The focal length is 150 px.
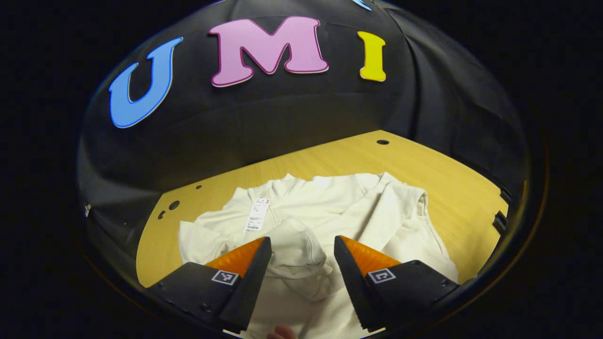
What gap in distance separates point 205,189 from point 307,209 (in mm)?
394

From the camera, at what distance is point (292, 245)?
0.18m

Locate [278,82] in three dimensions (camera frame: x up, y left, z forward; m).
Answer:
(0.309, 0.068, 0.377)

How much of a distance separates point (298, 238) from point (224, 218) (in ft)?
0.73

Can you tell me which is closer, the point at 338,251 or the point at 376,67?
the point at 338,251

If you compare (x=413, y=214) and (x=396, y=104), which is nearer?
(x=413, y=214)

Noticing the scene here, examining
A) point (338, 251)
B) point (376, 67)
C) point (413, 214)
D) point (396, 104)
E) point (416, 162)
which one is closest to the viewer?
point (338, 251)

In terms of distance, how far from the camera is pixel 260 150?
0.52m

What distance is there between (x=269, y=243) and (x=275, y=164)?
0.41 meters

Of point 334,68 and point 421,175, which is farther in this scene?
point 334,68

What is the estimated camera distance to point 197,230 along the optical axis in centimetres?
22.7

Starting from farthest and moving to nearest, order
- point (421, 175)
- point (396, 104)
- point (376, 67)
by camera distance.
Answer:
point (396, 104)
point (376, 67)
point (421, 175)

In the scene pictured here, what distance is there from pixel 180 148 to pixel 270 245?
481 mm

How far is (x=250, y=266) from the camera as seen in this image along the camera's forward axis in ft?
0.27

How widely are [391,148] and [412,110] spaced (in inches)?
17.40

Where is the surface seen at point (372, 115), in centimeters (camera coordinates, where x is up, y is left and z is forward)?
(28.9, -32.2, 58.0)

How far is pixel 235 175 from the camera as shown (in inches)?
19.86

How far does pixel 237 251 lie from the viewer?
105 millimetres

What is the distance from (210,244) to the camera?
21.6 cm

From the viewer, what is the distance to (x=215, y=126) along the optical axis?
39.7 cm

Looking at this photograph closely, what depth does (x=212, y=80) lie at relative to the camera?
0.965 feet

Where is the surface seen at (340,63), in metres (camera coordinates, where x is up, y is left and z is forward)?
(0.435, -0.141, 0.384)

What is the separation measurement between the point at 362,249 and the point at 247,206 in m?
0.30
